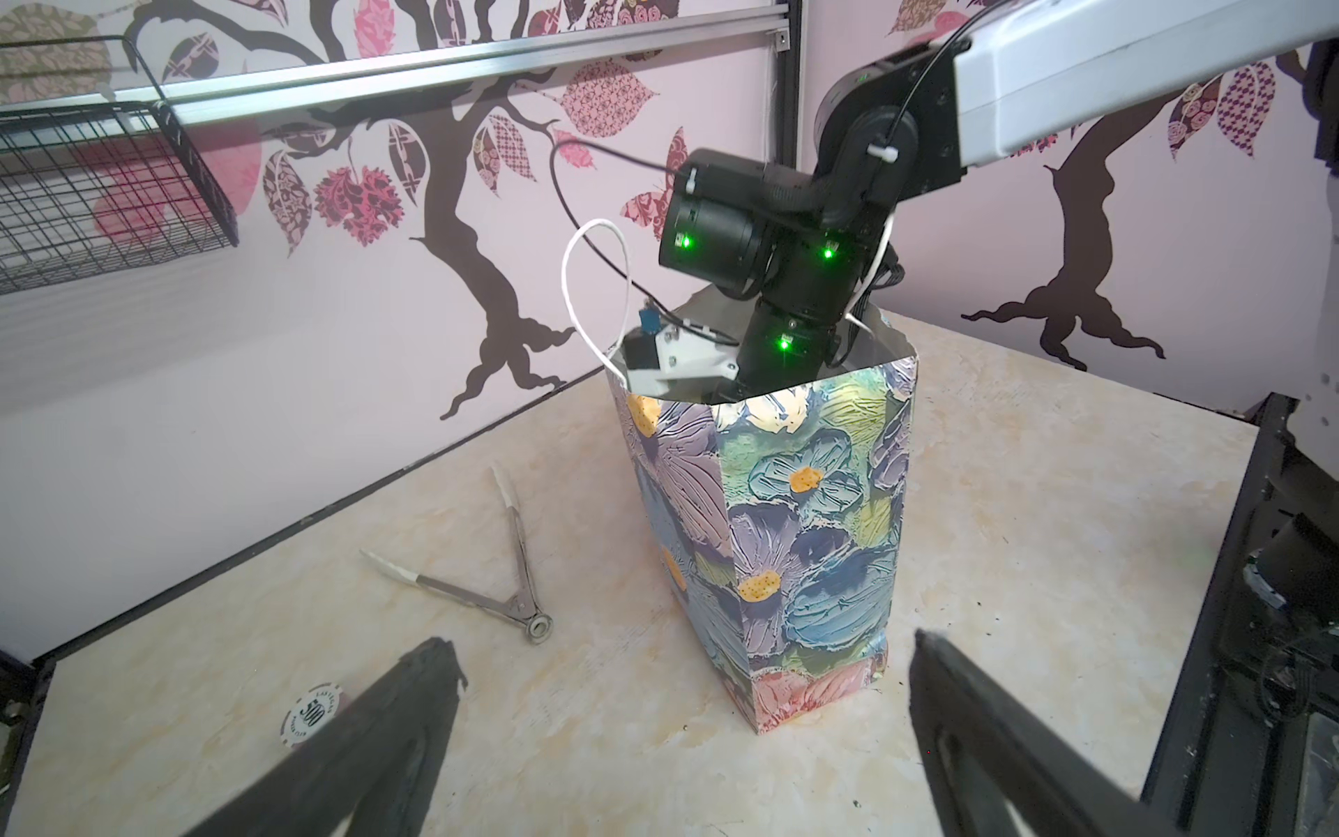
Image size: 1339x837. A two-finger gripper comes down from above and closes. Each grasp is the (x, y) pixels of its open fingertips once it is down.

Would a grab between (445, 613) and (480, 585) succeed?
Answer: Yes

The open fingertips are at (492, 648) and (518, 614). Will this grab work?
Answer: No

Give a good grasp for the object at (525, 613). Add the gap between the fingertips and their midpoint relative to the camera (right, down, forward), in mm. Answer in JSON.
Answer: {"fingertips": [[494, 544], [543, 538]], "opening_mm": 55, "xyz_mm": [-175, 148, 514]}

